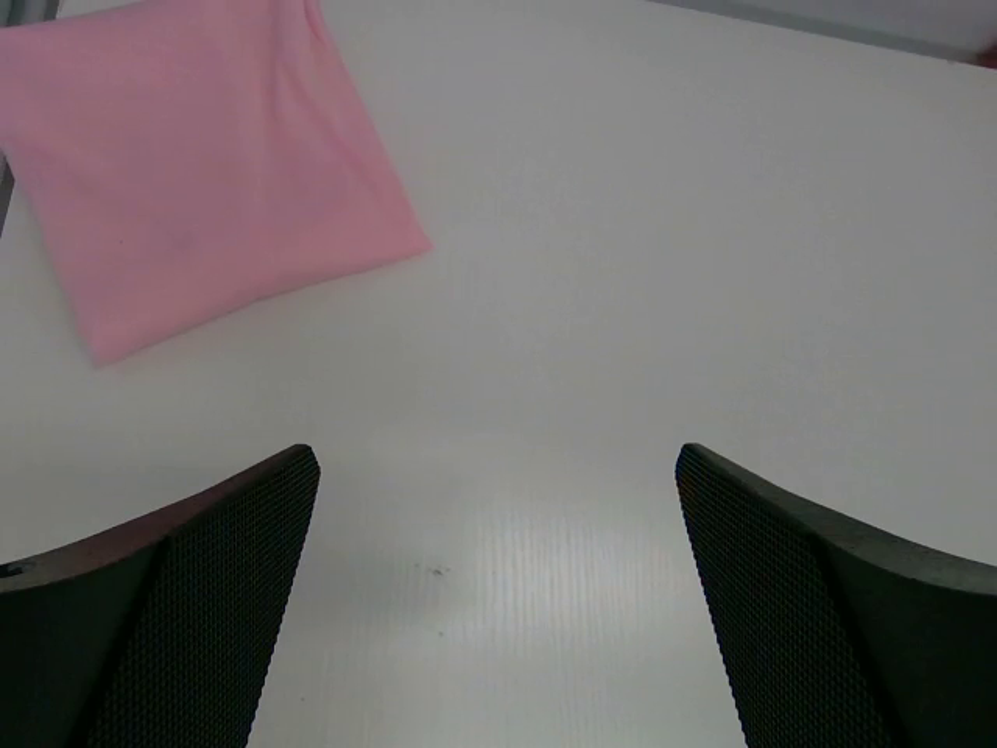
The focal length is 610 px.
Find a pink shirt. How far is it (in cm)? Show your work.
Pixel: (203, 172)
Opposite edges: (31, 205), (354, 91)
Span in the image = sqrt((354 - 31)^2 + (205 - 91)^2) = 343 px
Actual span ≈ 19.9 cm
Distance from the camera = focal length * actual span / span in the image = 610 * 19.9 / 343 = 35.4 cm
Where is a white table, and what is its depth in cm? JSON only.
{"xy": [701, 236], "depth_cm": 43.6}
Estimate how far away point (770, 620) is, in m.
0.099
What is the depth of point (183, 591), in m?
0.088
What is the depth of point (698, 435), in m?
0.398
